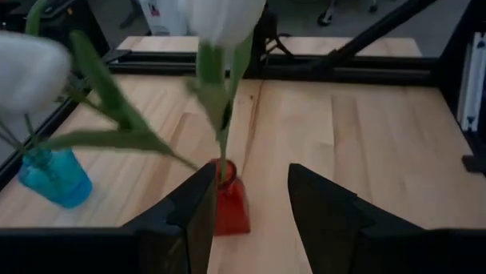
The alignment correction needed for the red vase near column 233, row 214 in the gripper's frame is 0.9 cm left and 13.1 cm down.
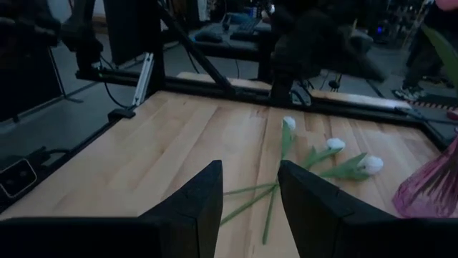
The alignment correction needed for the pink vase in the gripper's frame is 26.1 cm right and 14.9 cm down.
